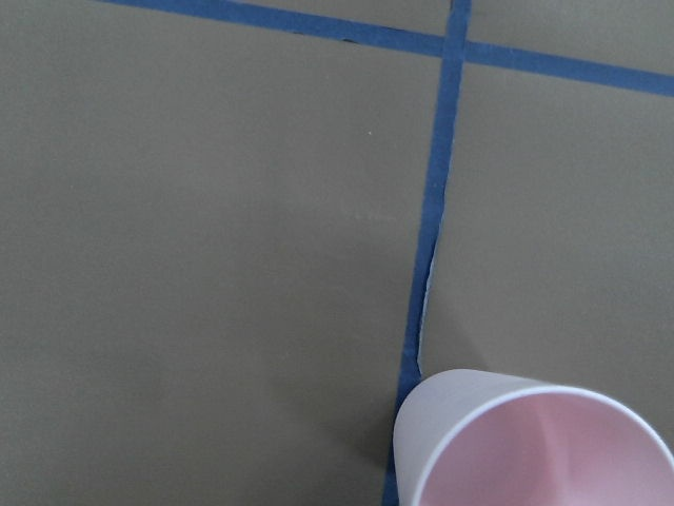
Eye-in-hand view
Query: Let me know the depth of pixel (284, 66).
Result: 21.6 cm.
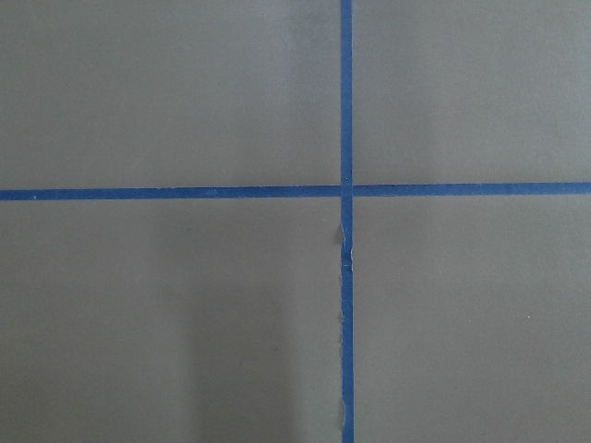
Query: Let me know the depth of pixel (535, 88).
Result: 37.0 cm.
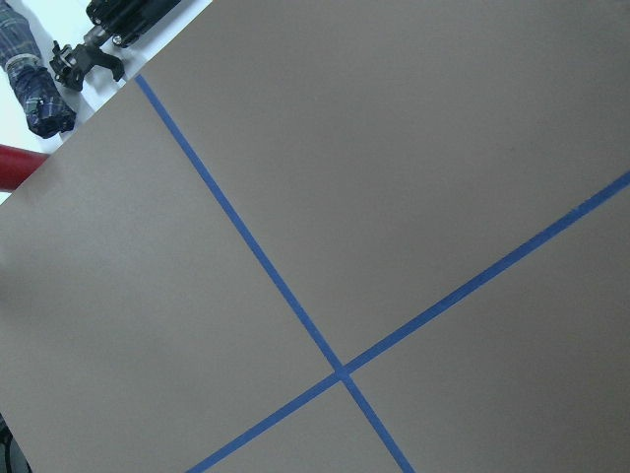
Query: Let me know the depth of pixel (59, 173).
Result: 54.5 cm.
